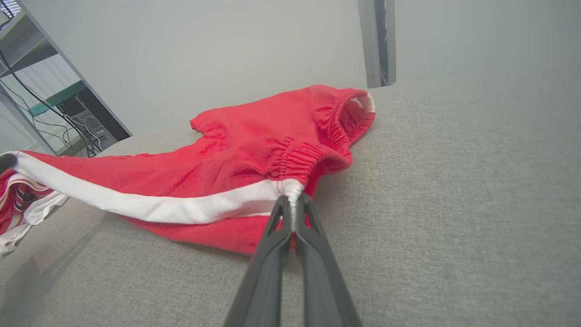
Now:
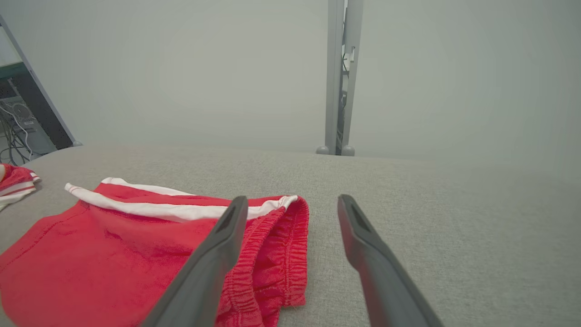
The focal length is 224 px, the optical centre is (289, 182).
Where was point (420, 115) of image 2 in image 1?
[489, 23]
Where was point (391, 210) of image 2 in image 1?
[458, 127]
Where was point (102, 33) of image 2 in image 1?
[130, 27]
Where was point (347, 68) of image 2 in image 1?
out of view
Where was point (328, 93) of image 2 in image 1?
[363, 24]
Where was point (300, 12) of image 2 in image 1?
out of view
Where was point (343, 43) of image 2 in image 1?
out of view
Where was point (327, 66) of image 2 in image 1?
out of view
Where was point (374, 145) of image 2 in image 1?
[430, 77]
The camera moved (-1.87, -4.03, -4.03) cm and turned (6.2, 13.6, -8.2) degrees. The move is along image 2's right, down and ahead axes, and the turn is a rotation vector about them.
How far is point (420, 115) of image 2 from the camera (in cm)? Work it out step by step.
In image 1: (489, 23)
Lens distortion: too large to triangulate
Depth by eye: about 57.7 cm
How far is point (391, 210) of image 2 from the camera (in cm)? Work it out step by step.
In image 1: (458, 127)
Lens distortion: small
Corrected for the turn = (458, 127) rotated by (-6.2, -13.6, 8.2) degrees = (388, 175)
Parallax in y = 175 - 210 = -35 px
Pixels from centre = 175 - 182 = -7 px
Depth = (focal length * move down - pixels from centre * move ahead) / parallax = (224 * (-4.03) - (-7) * (-4.03)) / (-35) = (-902.72 - 28.21) / (-35) = -930.93 / (-35) = 26.6 cm
